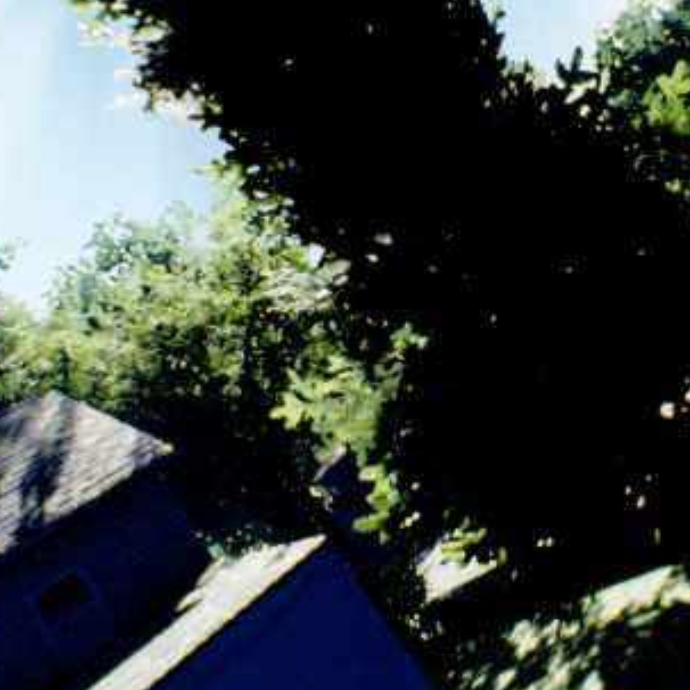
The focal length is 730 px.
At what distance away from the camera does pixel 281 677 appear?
11217 mm

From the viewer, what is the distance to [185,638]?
11.7 metres

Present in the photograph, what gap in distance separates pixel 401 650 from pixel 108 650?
575cm

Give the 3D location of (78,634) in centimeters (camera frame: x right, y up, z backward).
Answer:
(-758, -821, -2450)

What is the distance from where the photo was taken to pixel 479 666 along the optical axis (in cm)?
1383

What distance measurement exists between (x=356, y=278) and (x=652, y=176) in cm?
416

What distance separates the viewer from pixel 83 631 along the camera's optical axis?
24.6m

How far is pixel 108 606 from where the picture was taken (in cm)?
1562

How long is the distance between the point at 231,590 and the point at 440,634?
6.63m

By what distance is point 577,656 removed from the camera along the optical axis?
10661 millimetres

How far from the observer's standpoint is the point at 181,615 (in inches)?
529

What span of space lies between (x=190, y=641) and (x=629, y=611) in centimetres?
619

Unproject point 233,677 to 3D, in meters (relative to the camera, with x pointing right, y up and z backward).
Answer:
(-1.38, -4.37, -11.02)

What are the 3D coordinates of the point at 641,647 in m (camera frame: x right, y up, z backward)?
(3.75, -3.68, -9.31)

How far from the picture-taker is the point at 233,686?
11.0m

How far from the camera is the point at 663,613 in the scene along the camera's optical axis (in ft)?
31.4
